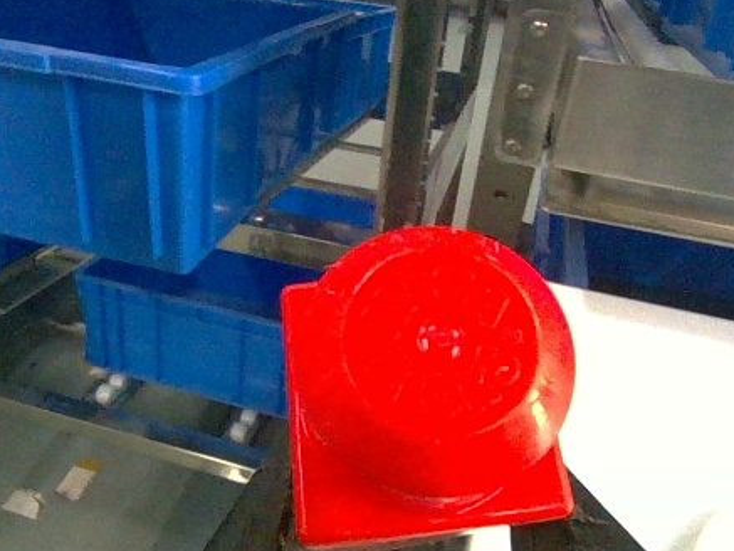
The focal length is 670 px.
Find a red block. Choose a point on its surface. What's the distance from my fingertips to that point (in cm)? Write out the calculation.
Where the fingertips would meet: at (403, 448), depth ≈ 10.1 cm
Red block: at (429, 380), depth ≈ 6.6 cm
Ahead = object depth - fingertip depth = 6.6 - 10.1 = -3.5 cm
Right of the fingertips ≈ -0.1 cm
Down from the fingertips ≈ -1.5 cm
Distance = sqrt(ahead^2 + right^2 + down^2) = sqrt((-3.5)^2 + (-0.1)^2 + (-1.5)^2) = 3.8 cm
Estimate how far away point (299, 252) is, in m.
0.69
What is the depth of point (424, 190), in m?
0.62
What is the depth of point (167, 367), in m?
1.05
